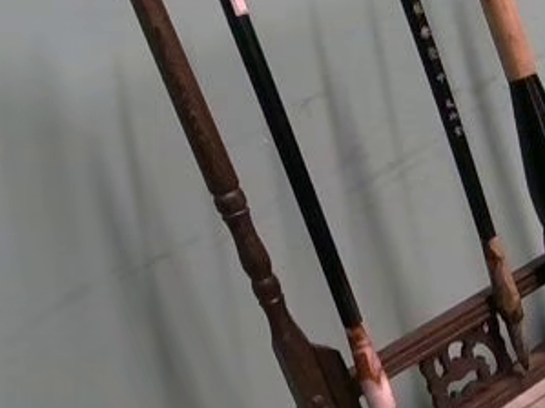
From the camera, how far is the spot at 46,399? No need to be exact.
About 0.34 metres from the camera.
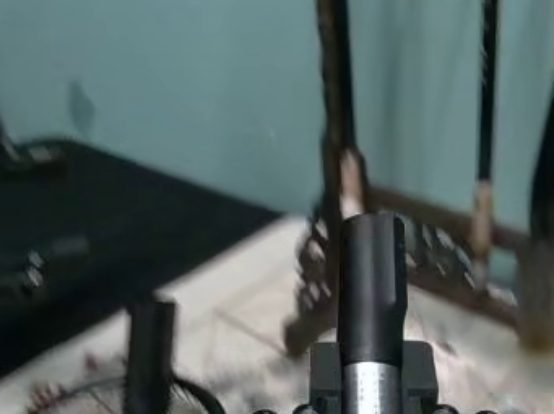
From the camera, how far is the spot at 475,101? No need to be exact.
About 0.42 metres from the camera.
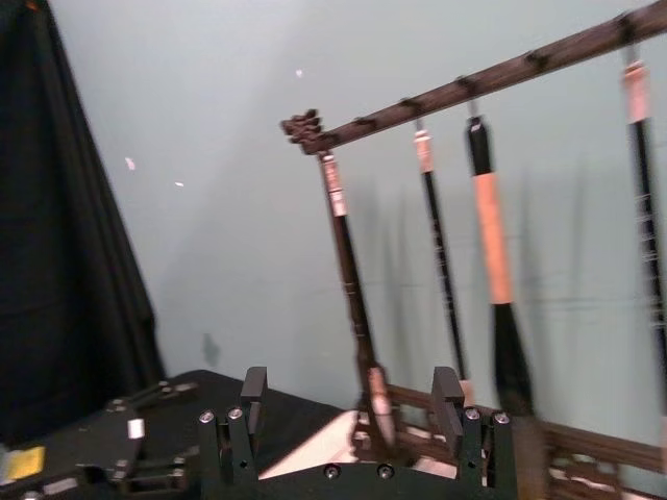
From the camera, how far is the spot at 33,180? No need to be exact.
About 0.79 metres from the camera.
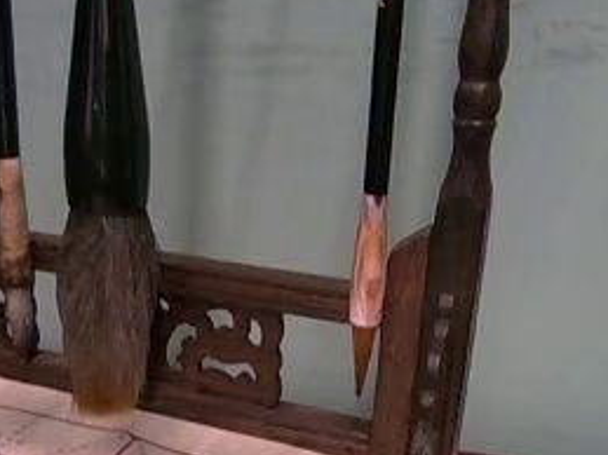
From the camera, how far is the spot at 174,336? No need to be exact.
About 0.31 metres from the camera.
